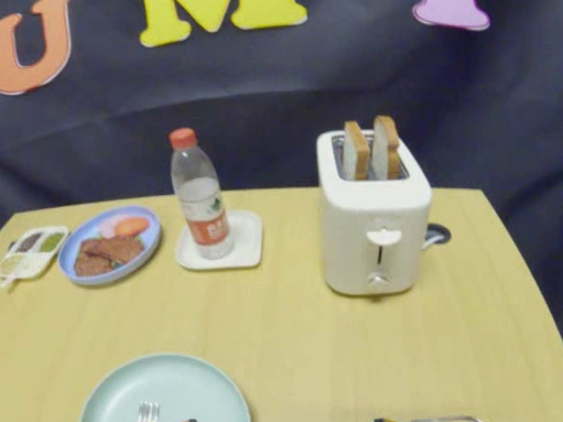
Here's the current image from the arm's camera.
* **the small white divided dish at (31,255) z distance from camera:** 58.1 centimeters
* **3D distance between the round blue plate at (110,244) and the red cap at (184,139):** 27.3 centimeters
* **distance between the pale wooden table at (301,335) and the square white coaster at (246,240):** 21.9 centimeters
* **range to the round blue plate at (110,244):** 56.3 centimeters
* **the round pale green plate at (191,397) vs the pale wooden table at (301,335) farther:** the pale wooden table
